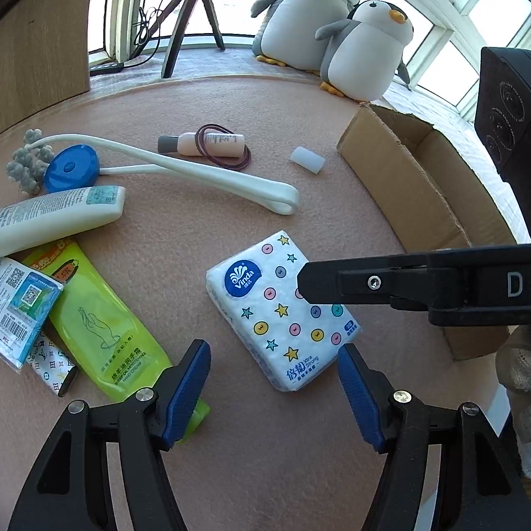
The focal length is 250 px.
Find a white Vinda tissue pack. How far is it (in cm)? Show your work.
Location: (273, 301)
Endpoints: (237, 253), (326, 368)
Size in pixels = √((326 - 237)² + (368 - 253)²) = 145 px
Real size ≈ 7.5 cm
Distance = focal length · real size / size in pixels = 250 · 7.5 / 145 = 12.9 cm
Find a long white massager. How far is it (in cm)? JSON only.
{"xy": [191, 171], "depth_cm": 15.3}
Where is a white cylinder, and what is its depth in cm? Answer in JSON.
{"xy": [308, 159], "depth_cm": 20.8}
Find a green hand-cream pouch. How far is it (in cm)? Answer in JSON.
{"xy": [101, 322], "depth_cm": 10.8}
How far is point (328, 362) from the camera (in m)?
0.122
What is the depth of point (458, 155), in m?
0.244
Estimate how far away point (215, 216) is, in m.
0.168
